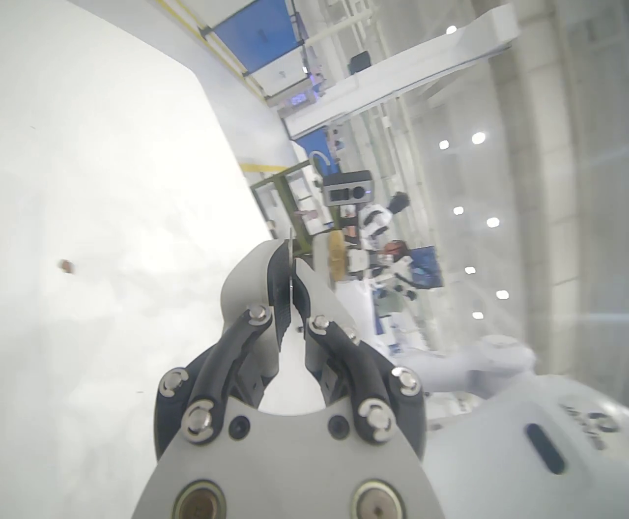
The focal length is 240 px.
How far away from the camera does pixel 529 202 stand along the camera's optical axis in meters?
3.335

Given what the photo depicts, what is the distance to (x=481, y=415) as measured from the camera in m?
0.351

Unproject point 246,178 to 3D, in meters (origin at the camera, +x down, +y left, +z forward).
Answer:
(-0.890, 0.541, 2.500)

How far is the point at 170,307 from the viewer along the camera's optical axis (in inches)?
12.22

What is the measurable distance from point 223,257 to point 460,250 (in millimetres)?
5610

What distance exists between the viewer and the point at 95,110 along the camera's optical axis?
11.23 inches

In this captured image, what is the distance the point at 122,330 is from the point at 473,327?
6.297m

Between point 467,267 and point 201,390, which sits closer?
point 201,390

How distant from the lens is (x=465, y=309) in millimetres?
4930

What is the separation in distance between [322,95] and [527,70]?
3088 millimetres

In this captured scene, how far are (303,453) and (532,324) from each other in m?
5.971

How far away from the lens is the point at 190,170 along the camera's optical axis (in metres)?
0.455

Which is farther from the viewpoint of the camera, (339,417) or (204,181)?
(204,181)

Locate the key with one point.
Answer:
(291, 263)

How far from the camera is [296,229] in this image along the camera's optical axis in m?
1.957

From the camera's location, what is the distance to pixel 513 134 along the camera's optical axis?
10.374ft

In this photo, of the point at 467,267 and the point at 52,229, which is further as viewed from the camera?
the point at 467,267

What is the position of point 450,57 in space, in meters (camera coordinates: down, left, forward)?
(-2.971, -2.235, 3.164)
